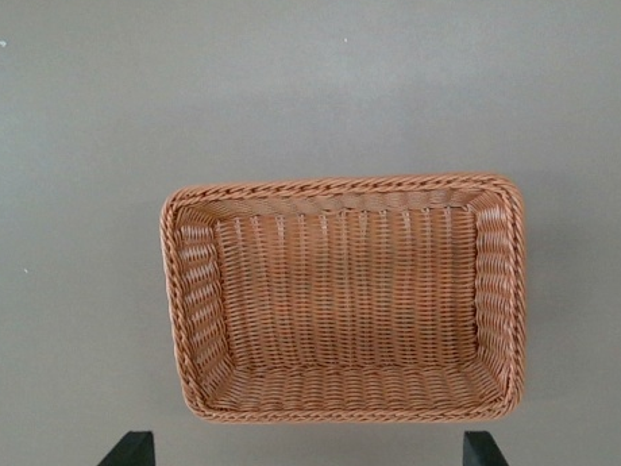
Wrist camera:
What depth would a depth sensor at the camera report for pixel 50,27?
approx. 21.9 in

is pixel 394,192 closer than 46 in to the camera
yes

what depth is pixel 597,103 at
approx. 19.4 in

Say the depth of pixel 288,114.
approx. 21.1 in

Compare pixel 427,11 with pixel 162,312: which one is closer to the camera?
pixel 427,11

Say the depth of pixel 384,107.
approx. 20.6 in

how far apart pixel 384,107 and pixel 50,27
approx. 13.9 in

